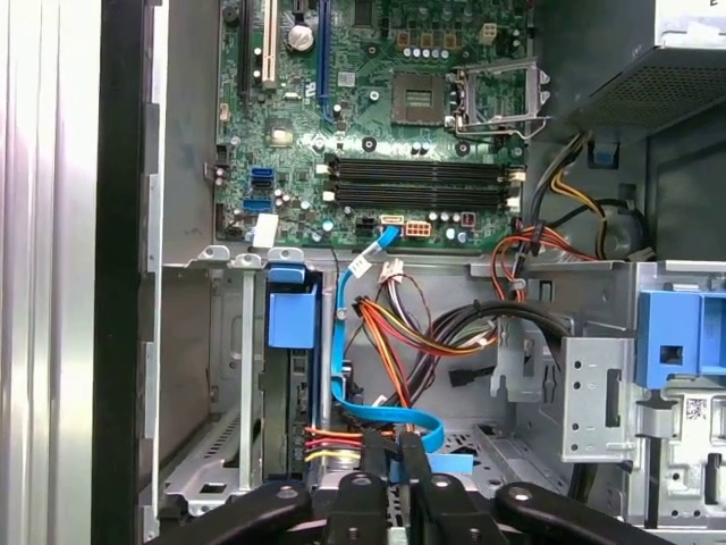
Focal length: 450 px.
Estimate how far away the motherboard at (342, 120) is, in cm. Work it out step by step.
Real size ~ 23.0 cm
Opposite edges: (219, 115), (512, 127)
Apparent size = sqrt((512 - 219)**2 + (127 - 115)**2) = 293 px
Distance = focal length * real size / apparent size = 450 * 23.0 / 293 = 35.3 cm
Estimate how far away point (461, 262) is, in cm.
37.3
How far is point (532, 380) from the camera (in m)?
0.32
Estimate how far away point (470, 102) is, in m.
0.35
